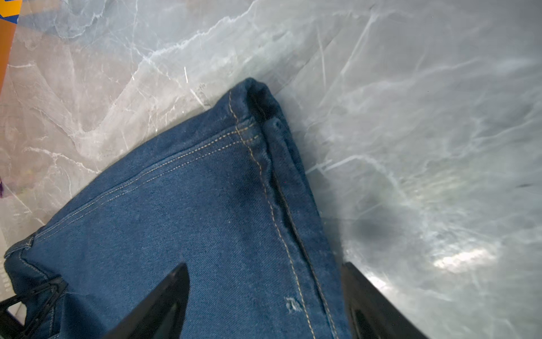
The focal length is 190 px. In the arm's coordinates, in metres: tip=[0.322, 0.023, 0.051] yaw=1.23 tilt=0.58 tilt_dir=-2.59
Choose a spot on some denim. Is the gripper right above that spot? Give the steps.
Denim: pixel (206, 199)
Going straight down, the gripper lands at: (285, 241)
Gap right in the picture ≈ -0.066 m
Gap up in the picture ≈ 0.018 m
Picture right, in the arm's axes = (cos(yaw), sin(yaw)) = (cos(1.23), sin(1.23)) = (0.334, 0.942)
Picture up, in the arm's axes = (-sin(yaw), cos(yaw)) = (-0.942, 0.334)
Move = gap right * picture right + gap up * picture up = -0.066 * (0.334, 0.942) + 0.018 * (-0.942, 0.334) = (-0.039, -0.056) m
Goal = tip + move = (0.322, 0.023) + (-0.039, -0.056) = (0.283, -0.033) m
Length of the move = sqrt((-0.039)^2 + (-0.056)^2) = 0.068 m
Lined up (within 0.02 m)? 0.068 >= 0.02, so no
